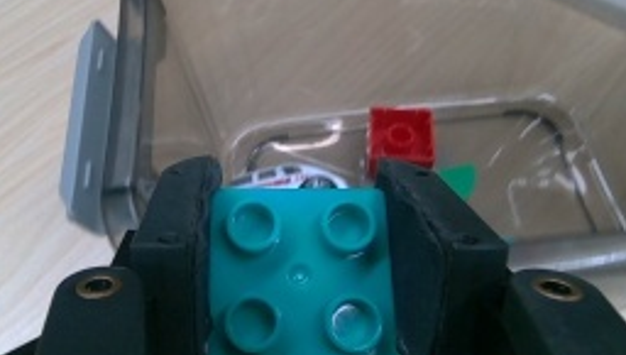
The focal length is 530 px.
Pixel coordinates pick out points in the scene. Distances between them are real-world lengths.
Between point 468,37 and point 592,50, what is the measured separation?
7.4 centimetres

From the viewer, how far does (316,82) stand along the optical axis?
319mm

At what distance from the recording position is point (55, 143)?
31.1 centimetres

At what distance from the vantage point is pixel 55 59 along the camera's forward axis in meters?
0.346

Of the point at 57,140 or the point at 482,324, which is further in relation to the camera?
the point at 57,140

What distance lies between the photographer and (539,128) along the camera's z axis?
0.312 meters

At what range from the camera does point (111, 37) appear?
0.692ft

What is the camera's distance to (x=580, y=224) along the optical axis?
284 millimetres

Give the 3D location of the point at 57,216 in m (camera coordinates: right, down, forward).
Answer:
(-0.145, 0.022, 0.285)

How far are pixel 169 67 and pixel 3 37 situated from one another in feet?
0.750

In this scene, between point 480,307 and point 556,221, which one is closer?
point 480,307

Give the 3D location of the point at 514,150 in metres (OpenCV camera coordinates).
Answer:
(0.109, -0.015, 0.305)

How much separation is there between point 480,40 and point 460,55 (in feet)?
0.056

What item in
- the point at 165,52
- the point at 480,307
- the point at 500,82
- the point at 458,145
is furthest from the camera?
the point at 500,82

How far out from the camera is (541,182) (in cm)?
29.6

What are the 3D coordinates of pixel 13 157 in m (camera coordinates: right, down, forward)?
(-0.184, -0.012, 0.306)

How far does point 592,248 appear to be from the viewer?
0.456ft

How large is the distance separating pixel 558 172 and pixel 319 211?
0.241 m

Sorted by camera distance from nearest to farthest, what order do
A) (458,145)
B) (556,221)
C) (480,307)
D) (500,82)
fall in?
(480,307) → (556,221) → (458,145) → (500,82)

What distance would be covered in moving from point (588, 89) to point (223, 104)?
0.692 feet

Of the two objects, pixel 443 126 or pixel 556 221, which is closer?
pixel 556 221

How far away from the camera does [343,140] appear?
1.014 feet

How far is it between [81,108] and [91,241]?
118 millimetres
